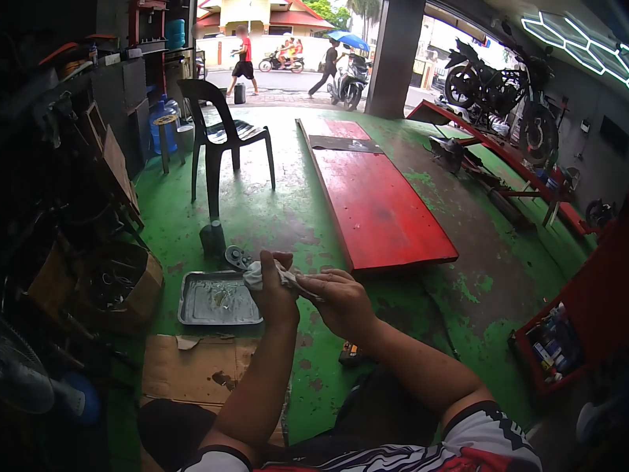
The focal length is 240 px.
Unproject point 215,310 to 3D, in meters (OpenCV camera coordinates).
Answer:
(-0.407, 0.312, 0.918)

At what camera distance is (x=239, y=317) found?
2.977 ft

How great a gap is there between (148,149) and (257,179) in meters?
1.12

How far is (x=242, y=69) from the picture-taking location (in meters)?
4.58

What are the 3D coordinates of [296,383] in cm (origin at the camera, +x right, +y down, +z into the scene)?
(-6.0, 52.7, 75.0)

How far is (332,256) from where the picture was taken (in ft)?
3.92

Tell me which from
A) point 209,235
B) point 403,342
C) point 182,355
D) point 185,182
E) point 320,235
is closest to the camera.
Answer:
point 403,342

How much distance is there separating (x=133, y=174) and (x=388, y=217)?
6.174ft

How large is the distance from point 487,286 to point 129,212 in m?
2.12

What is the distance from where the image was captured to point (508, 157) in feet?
4.91

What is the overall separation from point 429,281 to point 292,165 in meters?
1.28

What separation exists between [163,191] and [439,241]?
177.5 centimetres

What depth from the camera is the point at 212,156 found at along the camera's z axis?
1137 mm

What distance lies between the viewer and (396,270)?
1.17m

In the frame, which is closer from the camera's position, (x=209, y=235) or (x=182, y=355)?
(x=182, y=355)

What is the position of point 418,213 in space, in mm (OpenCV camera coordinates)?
(603, -125, 1315)

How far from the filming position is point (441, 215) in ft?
5.12

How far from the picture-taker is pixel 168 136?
4.932 feet

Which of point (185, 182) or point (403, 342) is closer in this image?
point (403, 342)

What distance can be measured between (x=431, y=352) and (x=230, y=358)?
0.70 meters

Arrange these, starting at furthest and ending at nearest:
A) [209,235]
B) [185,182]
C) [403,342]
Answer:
[185,182] > [209,235] > [403,342]

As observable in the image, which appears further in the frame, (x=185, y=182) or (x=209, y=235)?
(x=185, y=182)

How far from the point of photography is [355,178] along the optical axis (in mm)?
1493
